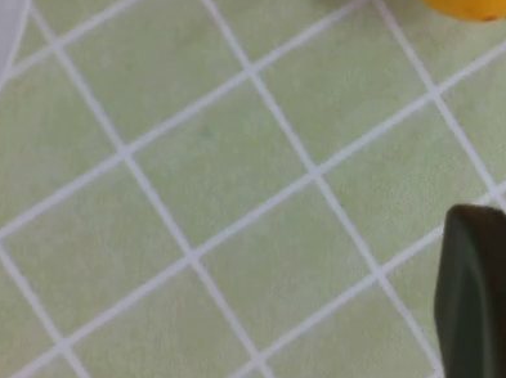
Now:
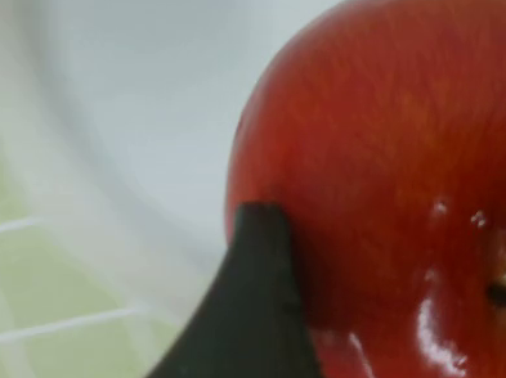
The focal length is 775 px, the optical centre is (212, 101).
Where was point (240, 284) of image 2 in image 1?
on the gripper
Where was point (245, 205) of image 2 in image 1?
moved
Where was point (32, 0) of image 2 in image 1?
out of view
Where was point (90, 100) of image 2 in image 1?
out of view
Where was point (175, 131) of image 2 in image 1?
out of view
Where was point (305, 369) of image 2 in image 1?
on the gripper
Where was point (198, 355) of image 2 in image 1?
on the gripper
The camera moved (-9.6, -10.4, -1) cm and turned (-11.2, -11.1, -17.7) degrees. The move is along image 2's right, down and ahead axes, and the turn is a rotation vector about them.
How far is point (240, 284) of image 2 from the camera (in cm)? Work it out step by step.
Same point in image 1: it moves with the camera, so can't triangulate
Depth by eye ≈ 8.7 cm
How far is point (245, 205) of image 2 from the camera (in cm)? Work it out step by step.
Same point in image 1: it moved, so can't triangulate
Depth by eye ≈ 11.1 cm
